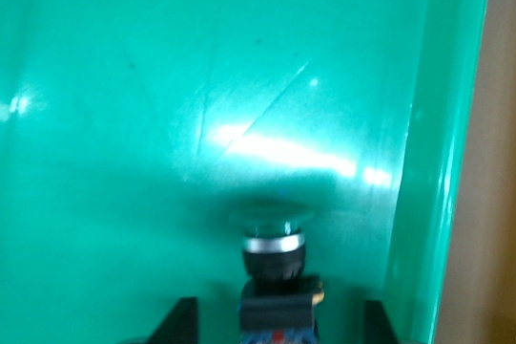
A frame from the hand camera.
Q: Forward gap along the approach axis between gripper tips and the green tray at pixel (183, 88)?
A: 3.9 cm.
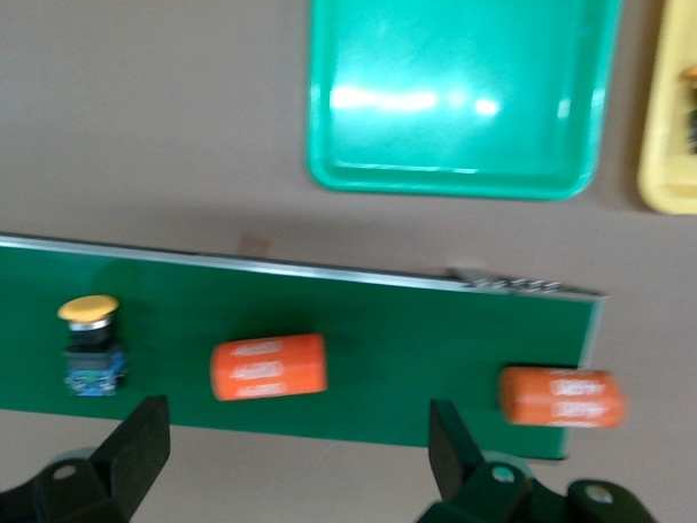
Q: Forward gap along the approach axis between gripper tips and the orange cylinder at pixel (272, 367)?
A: 17.1 cm.
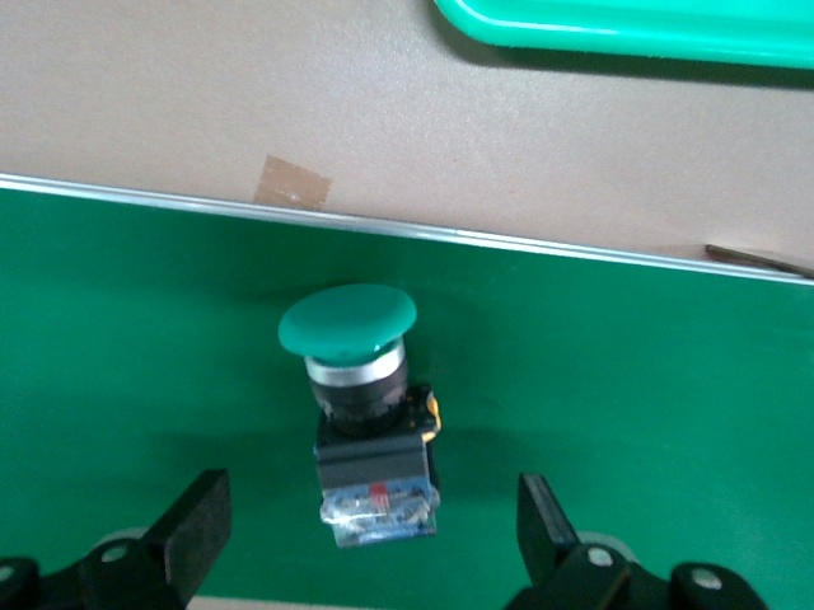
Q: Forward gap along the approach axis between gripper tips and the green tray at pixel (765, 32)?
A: 4.5 cm.
